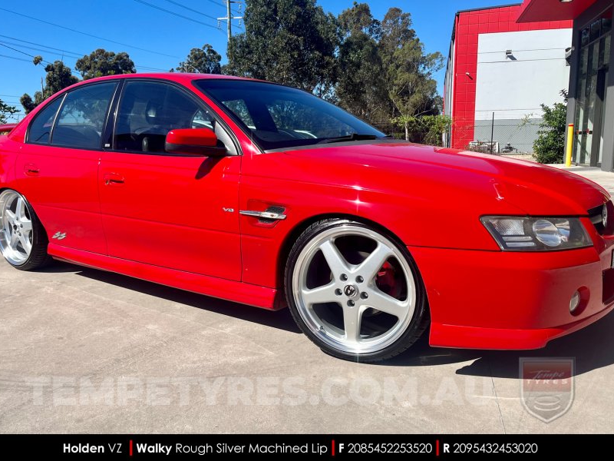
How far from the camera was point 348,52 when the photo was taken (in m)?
28.9

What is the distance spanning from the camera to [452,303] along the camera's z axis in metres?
2.30

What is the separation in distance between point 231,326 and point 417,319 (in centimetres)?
119

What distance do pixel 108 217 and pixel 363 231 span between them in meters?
1.81

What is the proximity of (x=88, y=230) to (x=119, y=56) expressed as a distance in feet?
210

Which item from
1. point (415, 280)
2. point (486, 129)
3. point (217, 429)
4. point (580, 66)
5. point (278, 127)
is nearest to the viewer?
point (217, 429)

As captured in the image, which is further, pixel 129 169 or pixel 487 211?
pixel 129 169

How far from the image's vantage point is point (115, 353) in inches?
108

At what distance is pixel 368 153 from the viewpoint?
276cm

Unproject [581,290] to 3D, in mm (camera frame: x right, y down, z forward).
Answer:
(1185, 260, 2312)

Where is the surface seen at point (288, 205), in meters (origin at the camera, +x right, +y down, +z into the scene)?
(-0.09, -0.12, 2.62)

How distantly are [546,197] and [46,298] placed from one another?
320 centimetres

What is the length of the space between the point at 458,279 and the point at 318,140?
50.1 inches

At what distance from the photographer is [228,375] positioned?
2476 millimetres

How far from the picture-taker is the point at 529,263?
2168 mm

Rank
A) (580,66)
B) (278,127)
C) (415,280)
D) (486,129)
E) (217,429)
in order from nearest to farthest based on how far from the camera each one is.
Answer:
(217,429) < (415,280) < (278,127) < (580,66) < (486,129)

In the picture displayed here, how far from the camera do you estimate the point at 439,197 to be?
2.27 m

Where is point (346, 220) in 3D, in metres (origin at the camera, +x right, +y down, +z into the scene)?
(0.19, -0.05, 2.50)

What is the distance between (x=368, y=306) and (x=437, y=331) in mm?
347

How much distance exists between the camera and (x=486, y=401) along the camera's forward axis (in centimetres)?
221

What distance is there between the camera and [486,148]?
26.5m

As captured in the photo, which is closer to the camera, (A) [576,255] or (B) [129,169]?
(A) [576,255]

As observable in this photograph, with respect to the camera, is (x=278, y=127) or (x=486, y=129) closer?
(x=278, y=127)
